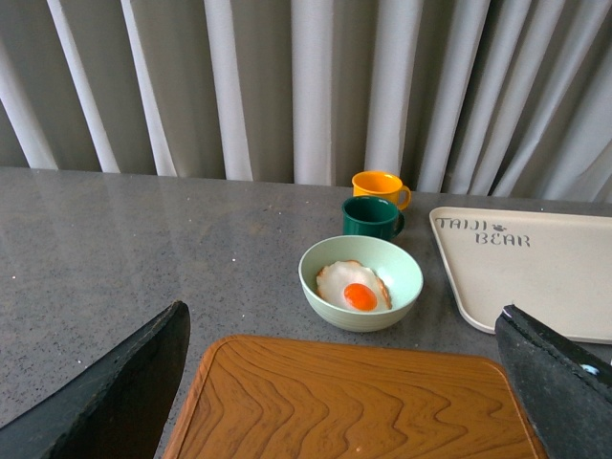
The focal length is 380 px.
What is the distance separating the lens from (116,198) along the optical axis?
26.05 inches

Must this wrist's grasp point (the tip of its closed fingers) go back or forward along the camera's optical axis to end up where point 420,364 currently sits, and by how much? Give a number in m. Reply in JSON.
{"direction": "forward", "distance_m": 0.257}

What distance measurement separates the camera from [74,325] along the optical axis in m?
0.409

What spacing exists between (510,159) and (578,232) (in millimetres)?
167

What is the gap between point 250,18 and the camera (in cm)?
56.3

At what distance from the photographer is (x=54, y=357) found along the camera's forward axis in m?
0.374

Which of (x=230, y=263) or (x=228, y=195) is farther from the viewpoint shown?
(x=228, y=195)

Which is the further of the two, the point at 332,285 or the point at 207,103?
the point at 207,103

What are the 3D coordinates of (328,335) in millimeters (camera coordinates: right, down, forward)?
(24, 105, 401)

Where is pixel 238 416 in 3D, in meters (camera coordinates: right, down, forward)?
(-0.055, 0.148, 0.311)

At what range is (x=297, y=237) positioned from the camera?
560 millimetres

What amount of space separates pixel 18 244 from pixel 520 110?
0.778m

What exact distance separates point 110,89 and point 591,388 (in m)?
0.754

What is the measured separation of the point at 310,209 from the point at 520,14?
40.0 centimetres

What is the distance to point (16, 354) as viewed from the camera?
377mm

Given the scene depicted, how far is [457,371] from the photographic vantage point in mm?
352

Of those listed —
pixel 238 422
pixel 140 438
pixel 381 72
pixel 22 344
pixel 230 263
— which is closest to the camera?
pixel 140 438

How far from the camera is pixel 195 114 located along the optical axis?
0.685 meters

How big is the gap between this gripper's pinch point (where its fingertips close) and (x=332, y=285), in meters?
0.327

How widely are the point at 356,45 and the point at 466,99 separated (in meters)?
0.198

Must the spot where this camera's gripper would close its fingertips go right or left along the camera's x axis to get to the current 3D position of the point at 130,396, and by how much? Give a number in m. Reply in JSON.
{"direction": "left", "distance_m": 0.042}

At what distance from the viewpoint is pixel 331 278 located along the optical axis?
434 millimetres

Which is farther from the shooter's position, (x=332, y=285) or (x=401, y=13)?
(x=401, y=13)

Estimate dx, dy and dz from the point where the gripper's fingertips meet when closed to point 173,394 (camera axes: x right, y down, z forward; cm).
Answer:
(-4.0, 1.7, -1.1)

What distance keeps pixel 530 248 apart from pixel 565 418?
21.54 inches

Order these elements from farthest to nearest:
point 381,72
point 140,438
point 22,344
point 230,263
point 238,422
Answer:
point 381,72 > point 230,263 > point 22,344 > point 238,422 > point 140,438

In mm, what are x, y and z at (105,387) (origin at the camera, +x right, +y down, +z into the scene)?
(-35, 27, 67)
